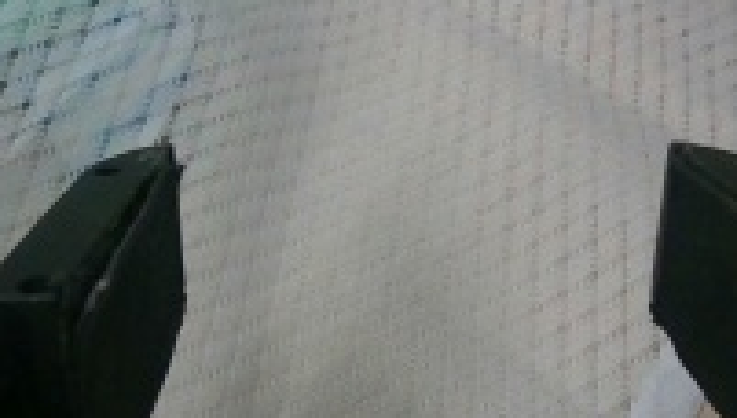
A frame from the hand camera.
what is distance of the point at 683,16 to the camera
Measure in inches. 8.4
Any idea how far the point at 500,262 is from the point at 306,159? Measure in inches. 1.9
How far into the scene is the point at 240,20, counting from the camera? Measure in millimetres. 195
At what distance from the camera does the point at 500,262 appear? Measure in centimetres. 17.7
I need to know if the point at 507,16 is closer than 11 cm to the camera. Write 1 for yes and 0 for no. 0
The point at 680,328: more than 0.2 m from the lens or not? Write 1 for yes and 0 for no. 0
